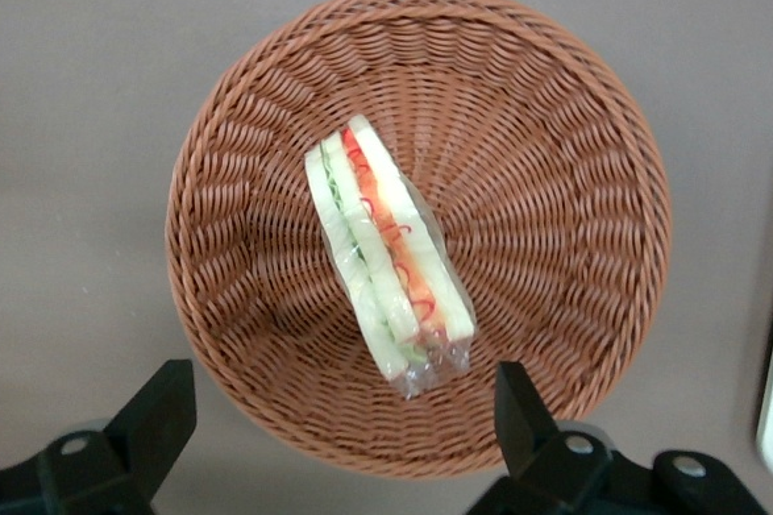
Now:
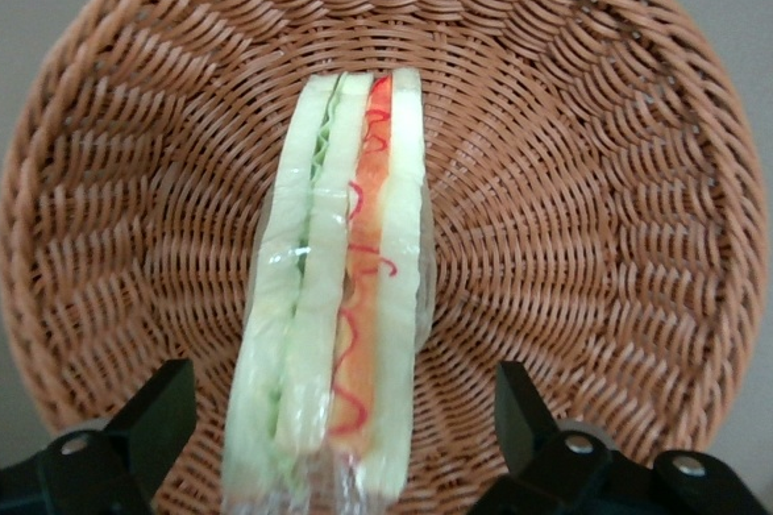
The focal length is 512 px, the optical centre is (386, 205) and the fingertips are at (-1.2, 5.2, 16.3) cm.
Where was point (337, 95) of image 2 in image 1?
[326, 156]
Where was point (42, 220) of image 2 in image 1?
[200, 289]
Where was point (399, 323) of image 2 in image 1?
[426, 252]
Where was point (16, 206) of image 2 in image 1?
[183, 285]
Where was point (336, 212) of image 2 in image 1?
[362, 218]
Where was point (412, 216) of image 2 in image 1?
[404, 195]
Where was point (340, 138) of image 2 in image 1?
[341, 179]
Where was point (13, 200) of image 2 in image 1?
[180, 283]
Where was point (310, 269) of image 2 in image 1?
[365, 254]
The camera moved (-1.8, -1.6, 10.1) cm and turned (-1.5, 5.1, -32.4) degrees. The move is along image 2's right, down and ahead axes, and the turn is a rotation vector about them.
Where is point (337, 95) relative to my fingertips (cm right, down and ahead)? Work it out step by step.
Match in image 1: (326, 156)
Lens distortion: small, but the shift is too small to rely on once the turn is undone
Depth by eye ≈ 18.3 cm
Right of the camera = (x − centre x) × depth / focal length = (337 − 386) × 18.3 / 512 = -1.8 cm
Down from the camera = (y − centre y) × depth / focal length = (95 − 205) × 18.3 / 512 = -3.9 cm
From the fingertips = (right, down, depth) − fingertips = (-1.8, -3.9, 18.3) − (-1.2, 5.2, 16.3) = (-0.6, -9.1, 2.0) cm
Would the fingertips close on that exact spot? no
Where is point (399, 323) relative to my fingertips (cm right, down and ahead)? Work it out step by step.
Match in image 1: (426, 252)
Lens distortion: small
Corrected for the turn = (426, 252) rotated by (1.5, -5.1, 32.4) degrees = (355, 241)
Disparity in y = 241 − 323 = -82 px
Pixels from centre = 241 − 205 = 36 px
Depth = (focal length × move down − pixels from centre × move ahead) / disparity = (512 × (-1.6) − 36 × 10.1) / (-82) = (-819.2 − 363.6) / (-82) = -1182.8 / (-82) = 14.4 cm
Right of the camera = (x − centre x) × depth / focal length = (399 − 386) × 14.4 / 512 = 0.4 cm
Down from the camera = (y − centre y) × depth / focal length = (323 − 205) × 14.4 / 512 = 3.3 cm
From the fingertips = (right, down, depth) − fingertips = (0.4, 3.3, 14.4) − (-1.2, 5.2, 16.3) = (1.6, -1.9, -1.9) cm
Would the fingertips close on that exact spot? no
